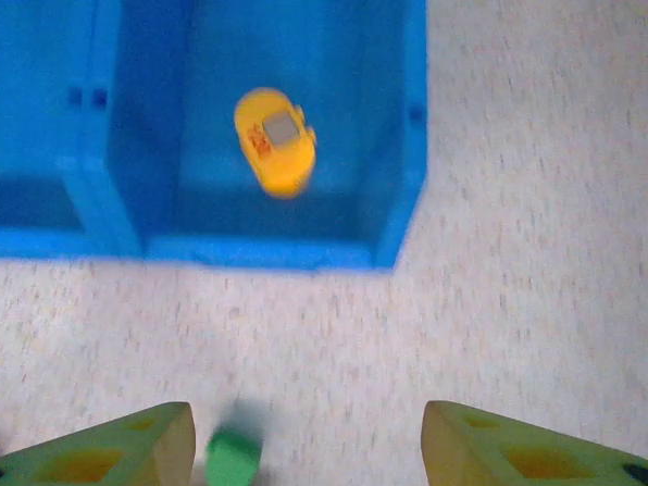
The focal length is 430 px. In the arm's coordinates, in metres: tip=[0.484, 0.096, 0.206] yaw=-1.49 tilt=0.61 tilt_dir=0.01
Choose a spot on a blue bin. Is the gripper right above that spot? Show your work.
Blue bin: pixel (398, 163)
Going straight down, the gripper lands at: (292, 360)
Offset right in the picture: about 0.048 m
Offset up in the picture: about 0.097 m
Picture right, in the arm's axes = (cos(yaw), sin(yaw)) = (cos(-1.49), sin(-1.49)) = (0.081, -0.997)
Picture up, in the arm's axes = (-sin(yaw), cos(yaw)) = (0.997, 0.081)
Move = offset right * picture right + offset up * picture up = 0.048 * (0.081, -0.997) + 0.097 * (0.997, 0.081) = (0.101, -0.040) m
Target = tip + move = (0.484, 0.096) + (0.101, -0.040) = (0.585, 0.056) m
Length of the move = sqrt(0.101^2 + (-0.040)^2) = 0.109 m
Lined up (within 0.02 m)? 0.109 >= 0.02, so no
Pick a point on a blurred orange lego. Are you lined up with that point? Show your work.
Blurred orange lego: pixel (274, 141)
Going straight down, the gripper lands at: (292, 360)
Offset right in the picture: about -0.012 m
Offset up in the picture: about 0.136 m
Picture right, in the arm's axes = (cos(yaw), sin(yaw)) = (cos(-1.49), sin(-1.49)) = (0.081, -0.997)
Picture up, in the arm's axes = (-sin(yaw), cos(yaw)) = (0.997, 0.081)
Move = offset right * picture right + offset up * picture up = -0.012 * (0.081, -0.997) + 0.136 * (0.997, 0.081) = (0.135, 0.023) m
Target = tip + move = (0.484, 0.096) + (0.135, 0.023) = (0.619, 0.119) m
Length of the move = sqrt(0.135^2 + 0.023^2) = 0.137 m
Lined up (within 0.02 m)? 0.137 >= 0.02, so no
